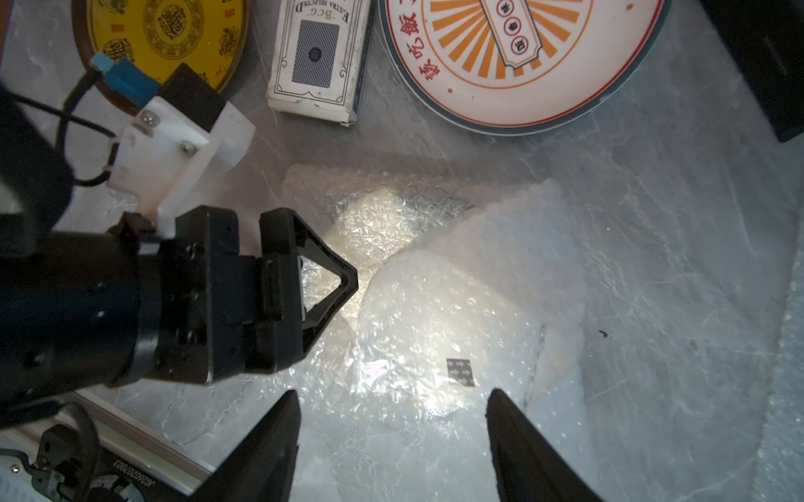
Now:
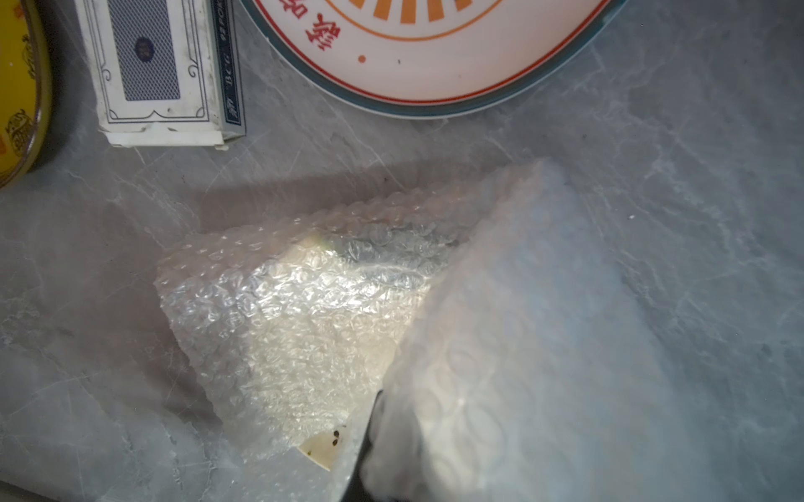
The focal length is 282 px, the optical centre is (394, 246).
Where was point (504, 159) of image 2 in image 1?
[528, 173]
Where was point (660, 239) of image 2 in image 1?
[625, 248]
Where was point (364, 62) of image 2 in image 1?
[450, 92]
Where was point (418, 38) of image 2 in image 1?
[487, 86]
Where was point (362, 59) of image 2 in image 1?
[450, 91]
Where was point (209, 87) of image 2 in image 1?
[350, 85]
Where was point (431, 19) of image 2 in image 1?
[497, 77]
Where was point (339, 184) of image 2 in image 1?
[413, 167]
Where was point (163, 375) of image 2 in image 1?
hidden
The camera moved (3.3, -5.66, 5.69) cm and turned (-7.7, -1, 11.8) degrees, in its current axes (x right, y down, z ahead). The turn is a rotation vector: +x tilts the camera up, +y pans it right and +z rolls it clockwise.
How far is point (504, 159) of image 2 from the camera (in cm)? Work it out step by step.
Match in image 1: (528, 173)
Lens distortion: small
With the camera's turn undone = (528, 173) rotated by (7.7, 1, -11.8) degrees = (518, 102)
Parallax in y = 102 − 159 = -57 px
Pixels from centre = 102 − 246 = -144 px
Depth = (focal length × move down − pixels from centre × move ahead) ÷ parallax = (282 × (-5.66) − (-144) × 5.69) ÷ (-57) = (-1596.12 − (-819.36)) ÷ (-57) = -776.76 ÷ (-57) = 13.6 cm
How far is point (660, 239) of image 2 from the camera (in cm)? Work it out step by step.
Match in image 1: (625, 248)
Lens distortion: small
With the camera's turn undone = (625, 248) rotated by (7.7, 1, -11.8) degrees = (629, 160)
Parallax in y = 160 − 239 = -79 px
Pixels from centre = 160 − 246 = -86 px
Depth = (focal length × move down − pixels from centre × move ahead) ÷ parallax = (282 × (-5.66) − (-86) × 5.69) ÷ (-79) = (-1596.12 − (-489.34)) ÷ (-79) = -1106.78 ÷ (-79) = 14.0 cm
